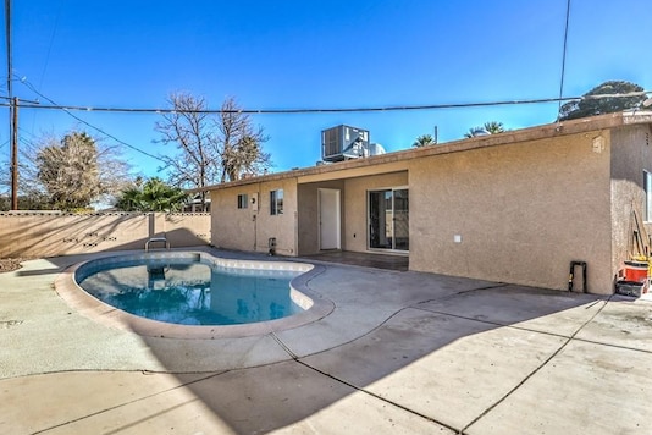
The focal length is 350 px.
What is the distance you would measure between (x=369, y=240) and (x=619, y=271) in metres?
7.89

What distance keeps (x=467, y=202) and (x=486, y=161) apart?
97 centimetres

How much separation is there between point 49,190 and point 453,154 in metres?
23.4

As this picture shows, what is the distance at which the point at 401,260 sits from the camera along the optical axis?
35.5 feet

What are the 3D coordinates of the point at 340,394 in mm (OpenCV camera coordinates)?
(120, 1450, 2891)

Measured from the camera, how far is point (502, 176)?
722 centimetres

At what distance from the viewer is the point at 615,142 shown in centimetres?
608

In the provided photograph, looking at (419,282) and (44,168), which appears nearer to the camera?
(419,282)

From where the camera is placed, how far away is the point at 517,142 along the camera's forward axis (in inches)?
268

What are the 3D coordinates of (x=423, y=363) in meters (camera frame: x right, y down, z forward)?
(0.96, 1.44, 3.43)

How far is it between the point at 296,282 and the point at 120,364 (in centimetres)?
447

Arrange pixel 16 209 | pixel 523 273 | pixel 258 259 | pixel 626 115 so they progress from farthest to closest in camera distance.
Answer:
1. pixel 16 209
2. pixel 258 259
3. pixel 523 273
4. pixel 626 115

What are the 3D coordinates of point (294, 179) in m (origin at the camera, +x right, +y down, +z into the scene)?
(-1.07, -1.35, 12.41)

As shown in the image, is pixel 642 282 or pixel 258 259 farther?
pixel 258 259

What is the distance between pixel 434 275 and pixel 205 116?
21776mm

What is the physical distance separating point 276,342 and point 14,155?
17.3 m

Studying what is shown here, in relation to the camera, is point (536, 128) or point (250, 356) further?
point (536, 128)

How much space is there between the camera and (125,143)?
23844 mm

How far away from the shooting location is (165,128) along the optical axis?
2460cm

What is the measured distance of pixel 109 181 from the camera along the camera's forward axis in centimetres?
2323

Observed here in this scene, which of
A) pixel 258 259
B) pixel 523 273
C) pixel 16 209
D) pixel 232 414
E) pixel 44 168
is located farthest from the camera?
pixel 44 168

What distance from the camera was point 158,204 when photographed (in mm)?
20498

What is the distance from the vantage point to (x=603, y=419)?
2383 millimetres
